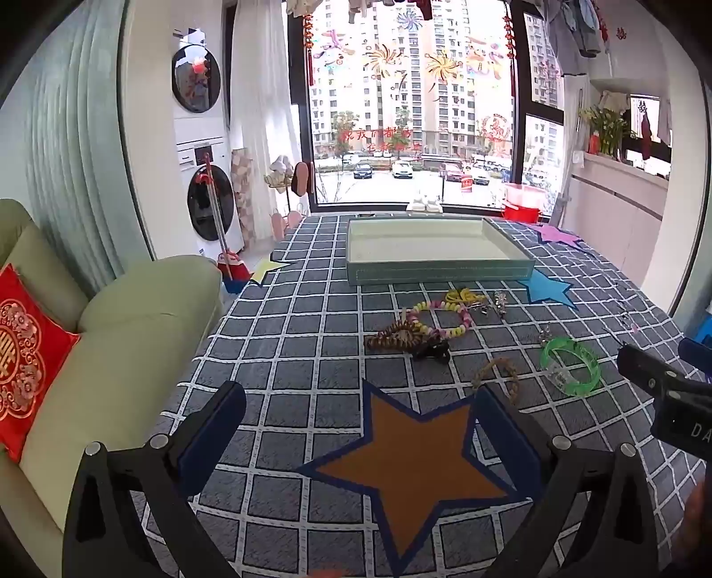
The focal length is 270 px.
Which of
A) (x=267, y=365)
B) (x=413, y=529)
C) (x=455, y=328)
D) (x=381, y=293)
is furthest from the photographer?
(x=381, y=293)

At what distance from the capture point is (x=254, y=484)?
155 millimetres

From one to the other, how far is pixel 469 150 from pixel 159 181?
6.968ft

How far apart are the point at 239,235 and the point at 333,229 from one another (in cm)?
156.9

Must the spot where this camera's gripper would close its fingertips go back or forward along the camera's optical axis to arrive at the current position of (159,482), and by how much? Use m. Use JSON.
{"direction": "back", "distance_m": 0.087}

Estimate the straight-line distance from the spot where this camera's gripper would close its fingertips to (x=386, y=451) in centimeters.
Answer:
9.1

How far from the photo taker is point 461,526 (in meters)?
0.125

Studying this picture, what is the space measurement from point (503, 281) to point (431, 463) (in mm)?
303

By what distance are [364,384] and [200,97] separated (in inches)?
71.75

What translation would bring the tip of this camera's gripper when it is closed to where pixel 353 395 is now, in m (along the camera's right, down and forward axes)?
(-0.004, 0.043, 0.096)

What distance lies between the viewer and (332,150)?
1.964m

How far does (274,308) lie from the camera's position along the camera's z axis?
13.41 inches

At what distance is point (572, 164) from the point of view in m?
1.507

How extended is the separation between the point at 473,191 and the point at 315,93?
1.525 metres

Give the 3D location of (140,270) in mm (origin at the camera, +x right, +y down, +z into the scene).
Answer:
(-627, -98, 600)

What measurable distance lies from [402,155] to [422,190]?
0.340 metres

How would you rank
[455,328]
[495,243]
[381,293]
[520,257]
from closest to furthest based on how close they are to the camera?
[455,328]
[381,293]
[520,257]
[495,243]

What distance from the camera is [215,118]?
4.258 feet

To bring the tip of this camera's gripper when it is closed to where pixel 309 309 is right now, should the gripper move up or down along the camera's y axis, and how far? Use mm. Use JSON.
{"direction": "up", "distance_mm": 29}

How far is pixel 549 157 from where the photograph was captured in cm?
169.1

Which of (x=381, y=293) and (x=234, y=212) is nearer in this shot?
(x=381, y=293)

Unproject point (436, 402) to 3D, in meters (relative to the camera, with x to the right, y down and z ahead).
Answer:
(0.065, 0.082, 0.214)

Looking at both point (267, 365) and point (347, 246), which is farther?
point (347, 246)

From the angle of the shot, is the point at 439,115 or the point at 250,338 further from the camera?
the point at 439,115

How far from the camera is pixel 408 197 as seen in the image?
2.140m

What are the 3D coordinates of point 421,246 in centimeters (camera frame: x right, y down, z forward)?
(11.1, -10.2, 47.2)

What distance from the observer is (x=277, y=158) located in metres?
1.706
